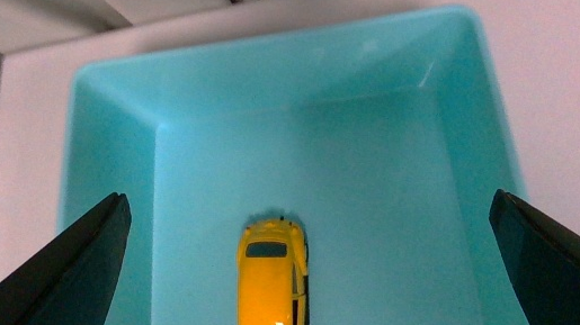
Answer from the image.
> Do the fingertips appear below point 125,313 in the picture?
No
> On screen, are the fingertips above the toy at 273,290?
Yes
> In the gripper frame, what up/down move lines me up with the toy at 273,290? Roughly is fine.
17 centimetres down
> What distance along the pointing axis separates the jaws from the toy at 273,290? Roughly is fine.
Approximately 10 centimetres
